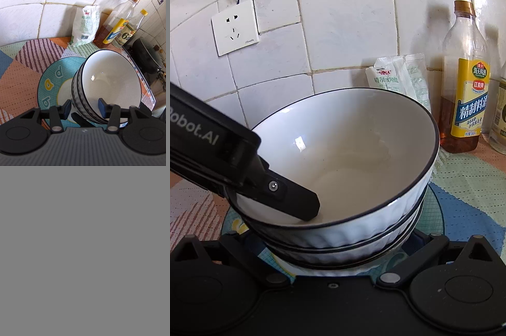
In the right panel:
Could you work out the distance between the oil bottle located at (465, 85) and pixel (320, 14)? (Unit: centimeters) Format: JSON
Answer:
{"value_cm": 24.9}
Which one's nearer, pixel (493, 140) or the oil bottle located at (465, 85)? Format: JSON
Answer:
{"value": "oil bottle located at (465, 85)"}
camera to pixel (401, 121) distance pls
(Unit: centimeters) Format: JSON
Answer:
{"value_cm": 11.6}
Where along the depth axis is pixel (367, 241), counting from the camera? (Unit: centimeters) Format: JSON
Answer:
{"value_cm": 6.8}
